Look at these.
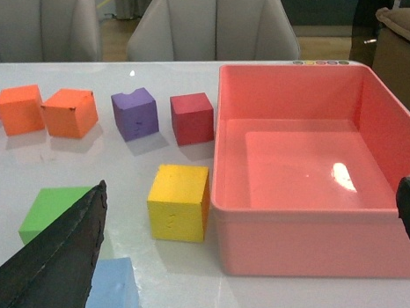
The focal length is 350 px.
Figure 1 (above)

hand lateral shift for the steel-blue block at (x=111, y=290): 0.088 m to the left
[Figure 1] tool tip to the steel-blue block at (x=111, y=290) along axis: 0.098 m
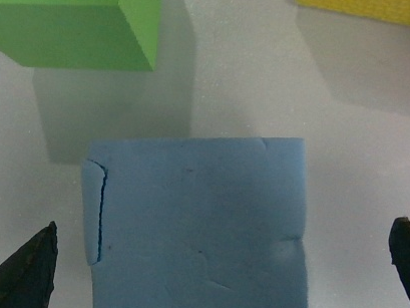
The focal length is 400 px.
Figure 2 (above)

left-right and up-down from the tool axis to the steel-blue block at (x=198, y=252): 0.001 m to the left and 0.007 m down
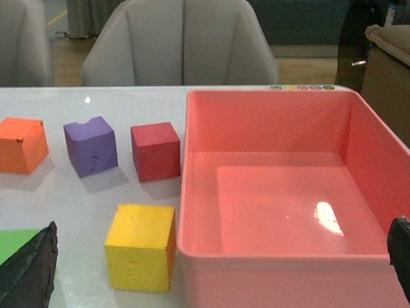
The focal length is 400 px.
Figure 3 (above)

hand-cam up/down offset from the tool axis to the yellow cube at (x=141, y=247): 0.200 m down
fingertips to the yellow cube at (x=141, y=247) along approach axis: 0.196 m
